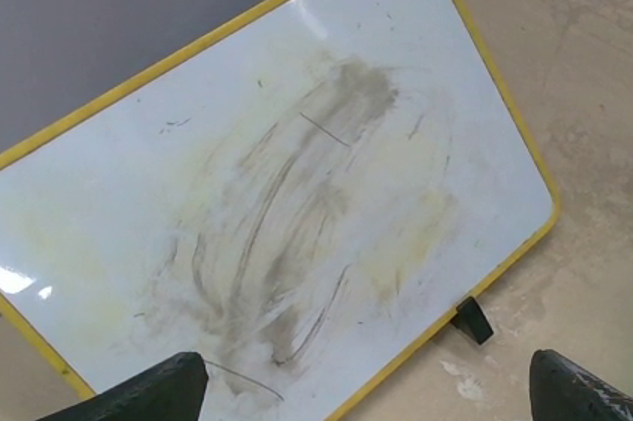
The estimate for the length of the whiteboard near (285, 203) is 29.3 centimetres.
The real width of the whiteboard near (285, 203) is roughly 20.8 centimetres.
